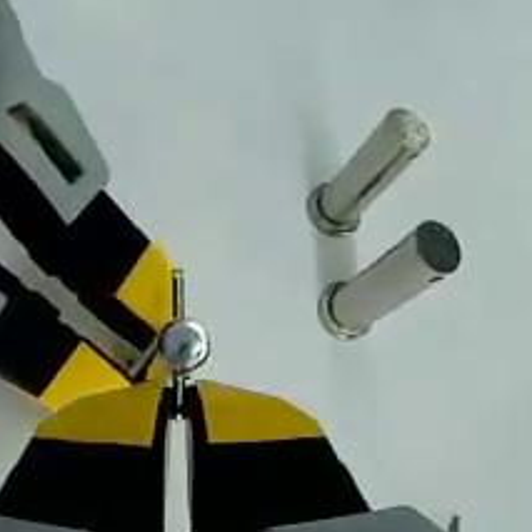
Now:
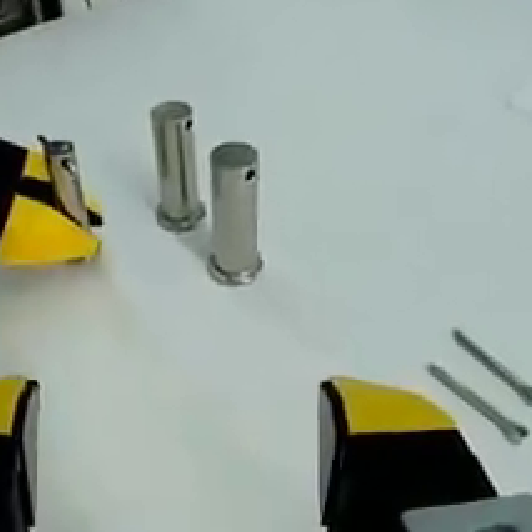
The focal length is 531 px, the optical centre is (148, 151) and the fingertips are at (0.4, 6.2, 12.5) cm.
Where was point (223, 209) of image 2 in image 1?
[385, 272]
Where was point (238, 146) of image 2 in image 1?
[447, 235]
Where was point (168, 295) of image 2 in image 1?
[267, 299]
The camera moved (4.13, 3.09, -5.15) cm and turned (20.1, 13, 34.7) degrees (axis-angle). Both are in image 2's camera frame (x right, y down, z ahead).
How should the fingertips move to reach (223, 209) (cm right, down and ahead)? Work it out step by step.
Same point in image 1: (385, 272)
Lens distortion: too large to triangulate
Estimated depth ≈ 21.5 cm
Right of the camera = (x - centre x) * depth / focal length = (223 - 148) * 21.5 / 531 = 3.0 cm
Down from the camera = (y - centre y) * depth / focal length = (209 - 151) * 21.5 / 531 = 2.3 cm
Offset = (right, down, depth) - fingertips = (3.0, 2.3, 21.5) - (0.4, 6.2, 12.5) = (2.6, -3.9, 9.0) cm
Between the fingers? no
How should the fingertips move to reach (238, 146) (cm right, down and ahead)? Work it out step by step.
Same point in image 1: (447, 235)
Lens distortion: too large to triangulate
Estimated depth ≈ 21.1 cm
Right of the camera = (x - centre x) * depth / focal length = (238 - 148) * 21.1 / 531 = 3.6 cm
Down from the camera = (y - centre y) * depth / focal length = (146 - 151) * 21.1 / 531 = -0.2 cm
Offset = (right, down, depth) - fingertips = (3.6, -0.2, 21.1) - (0.4, 6.2, 12.5) = (3.2, -6.4, 8.6) cm
Between the fingers? no
